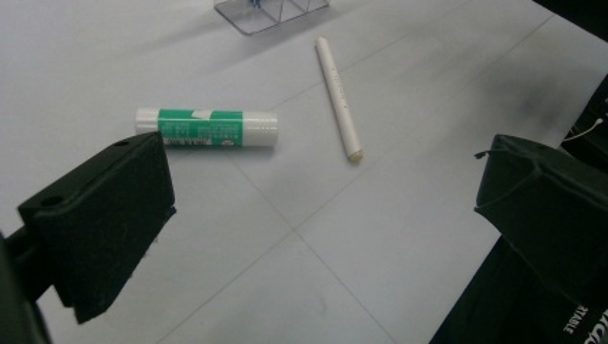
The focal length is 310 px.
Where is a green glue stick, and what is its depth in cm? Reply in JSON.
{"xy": [188, 126], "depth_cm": 21.0}
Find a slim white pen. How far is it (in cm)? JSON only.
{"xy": [330, 70], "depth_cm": 29.0}
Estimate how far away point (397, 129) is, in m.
0.277
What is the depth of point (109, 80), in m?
0.243
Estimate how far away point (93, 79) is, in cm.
24.0
